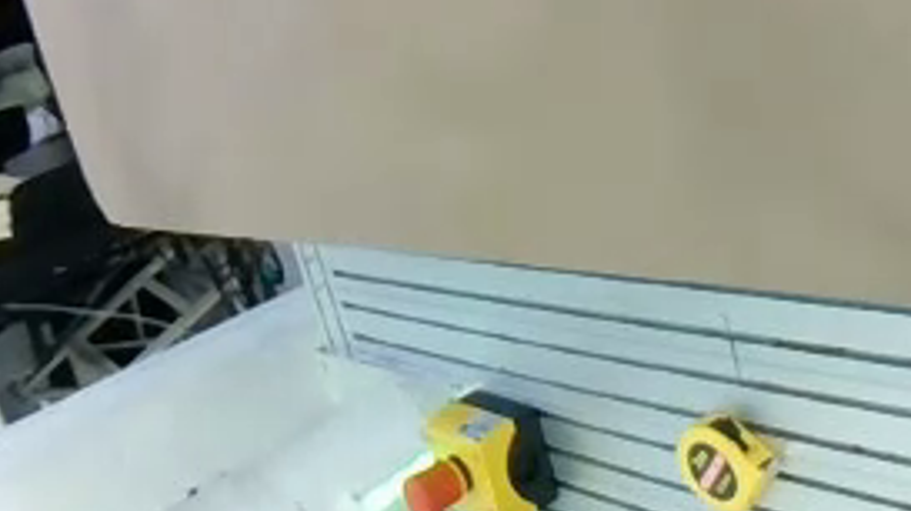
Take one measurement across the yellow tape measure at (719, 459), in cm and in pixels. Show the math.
Real span ≈ 5.9 cm
Edges: (685, 433), (761, 492)
Span in the image = √((761 − 685)² + (492 − 433)²) = 96 px
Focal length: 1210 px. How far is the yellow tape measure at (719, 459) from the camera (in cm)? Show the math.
Depth = focal length × real span / span in the image = 1210 × 5.9 / 96 = 74.4 cm
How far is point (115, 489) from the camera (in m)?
1.86
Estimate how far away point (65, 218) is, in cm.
209.2
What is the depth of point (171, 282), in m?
3.52
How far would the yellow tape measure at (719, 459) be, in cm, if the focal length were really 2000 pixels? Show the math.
Depth = focal length × real span / span in the image = 2000 × 5.9 / 96 = 122.9 cm
